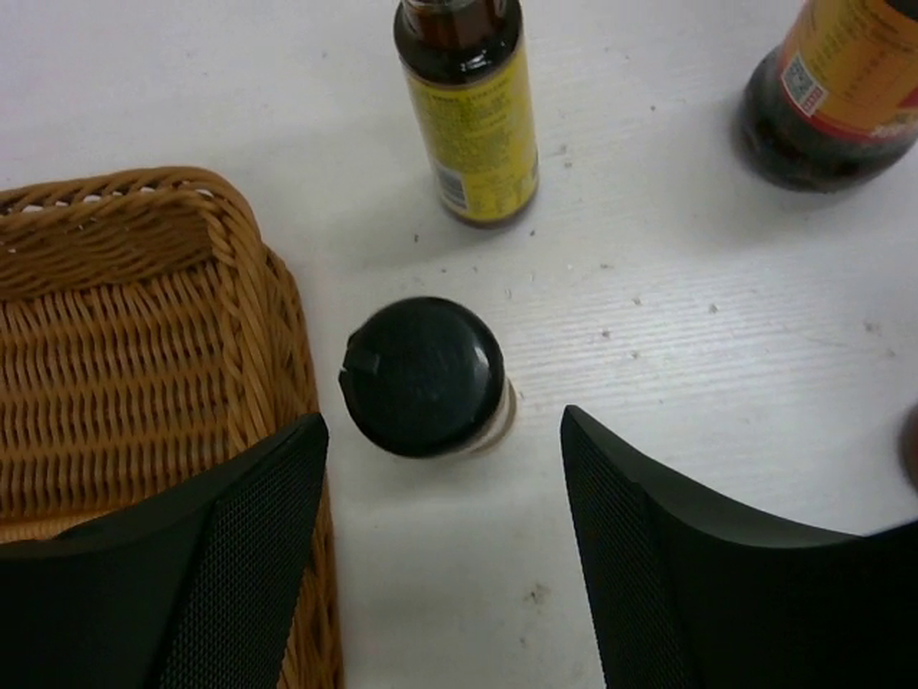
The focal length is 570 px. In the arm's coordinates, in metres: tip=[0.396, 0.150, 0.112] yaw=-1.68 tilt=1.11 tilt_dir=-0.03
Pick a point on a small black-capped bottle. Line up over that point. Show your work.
Small black-capped bottle: pixel (426, 376)
Where the gripper would land: (442, 422)
Gap right in the image ≈ -0.002 m
Gap up in the image ≈ 0.010 m
Image right, in the arm's axes = (cos(yaw), sin(yaw)) = (cos(-1.68), sin(-1.68)) = (-0.109, -0.994)
Image up, in the arm's axes = (-sin(yaw), cos(yaw)) = (0.994, -0.109)
Move = gap right × image right + gap up × image up = -0.002 × (-0.109, -0.994) + 0.010 × (0.994, -0.109) = (0.010, 0.001) m
Goal = tip + move = (0.396, 0.150) + (0.010, 0.001) = (0.406, 0.151) m
Length of the move = √(0.010² + 0.001²) = 0.010 m
Lined up already (within 0.02 m)? 0.010 < 0.02, so yes
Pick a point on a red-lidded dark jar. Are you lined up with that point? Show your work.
Red-lidded dark jar: pixel (841, 85)
Where the gripper would land: (442, 422)
Gap right in the image ≈ 0.125 m
Gap up in the image ≈ 0.106 m
Image right, in the arm's axes = (cos(yaw), sin(yaw)) = (cos(-1.68), sin(-1.68)) = (-0.109, -0.994)
Image up, in the arm's axes = (-sin(yaw), cos(yaw)) = (0.994, -0.109)
Move = gap right × image right + gap up × image up = 0.125 × (-0.109, -0.994) + 0.106 × (0.994, -0.109) = (0.092, -0.136) m
Goal = tip + move = (0.396, 0.150) + (0.092, -0.136) = (0.488, 0.014) m
Length of the move = √(0.092² + (-0.136)²) = 0.164 m
Lined up (within 0.02 m)? 0.164 ≥ 0.02, so no
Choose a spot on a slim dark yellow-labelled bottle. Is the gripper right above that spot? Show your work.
Slim dark yellow-labelled bottle: pixel (466, 109)
Where the gripper would land: (442, 422)
Gap right in the image ≈ 0.008 m
Gap up in the image ≈ 0.092 m
Image right, in the arm's axes = (cos(yaw), sin(yaw)) = (cos(-1.68), sin(-1.68)) = (-0.109, -0.994)
Image up, in the arm's axes = (-sin(yaw), cos(yaw)) = (0.994, -0.109)
Move = gap right × image right + gap up × image up = 0.008 × (-0.109, -0.994) + 0.092 × (0.994, -0.109) = (0.091, -0.018) m
Goal = tip + move = (0.396, 0.150) + (0.091, -0.018) = (0.487, 0.132) m
Length of the move = √(0.091² + (-0.018)²) = 0.093 m
Lined up (within 0.02 m)? 0.093 ≥ 0.02, so no
